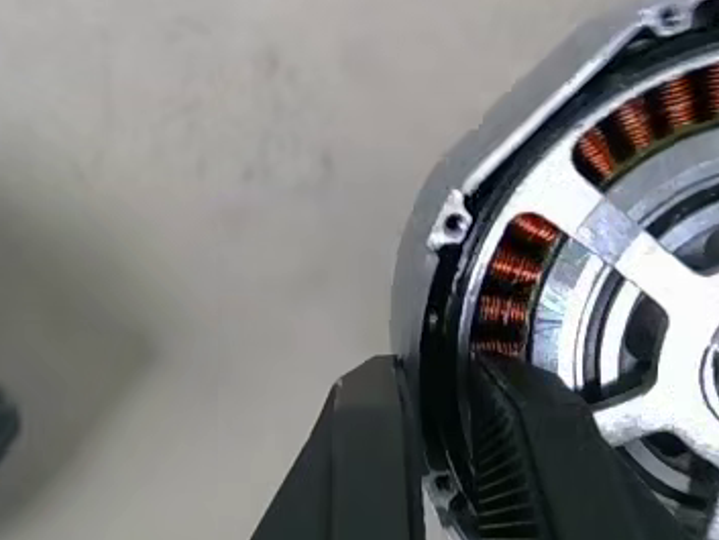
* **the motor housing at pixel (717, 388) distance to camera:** 8.9 cm
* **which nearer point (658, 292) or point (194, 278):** Point (658, 292)
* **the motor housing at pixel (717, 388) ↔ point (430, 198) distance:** 3.9 cm
